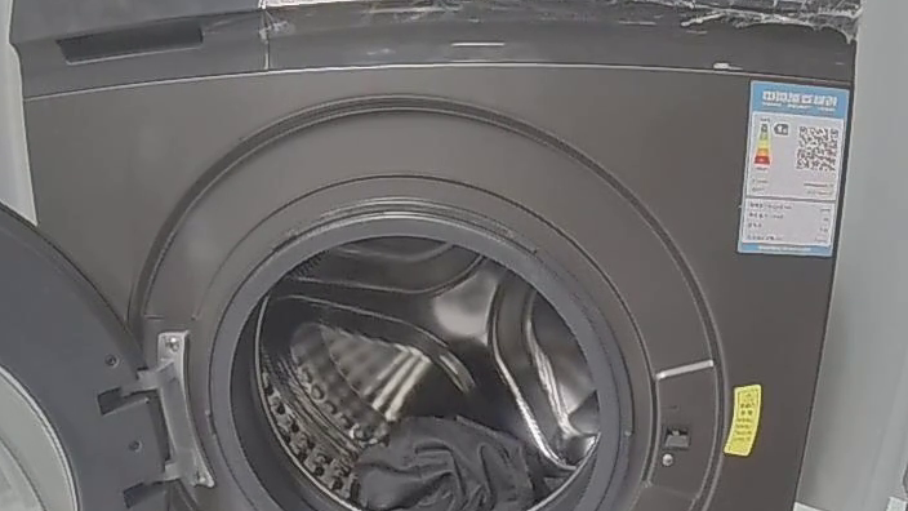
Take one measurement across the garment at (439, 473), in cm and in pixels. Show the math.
Physical size ~ 17.2 cm
Edges: (355, 473), (530, 473)
Size in the image = 530 - 355 = 175 px
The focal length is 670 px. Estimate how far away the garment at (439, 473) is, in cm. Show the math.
Distance from the camera = focal length * physical size / size in the image = 670 * 17.2 / 175 = 65.9 cm
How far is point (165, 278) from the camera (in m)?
0.462
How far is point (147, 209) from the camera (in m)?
0.440
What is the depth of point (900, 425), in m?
1.058
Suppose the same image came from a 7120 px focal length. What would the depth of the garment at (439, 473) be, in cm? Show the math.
Distance from the camera = focal length * physical size / size in the image = 7120 * 17.2 / 175 = 699.8 cm
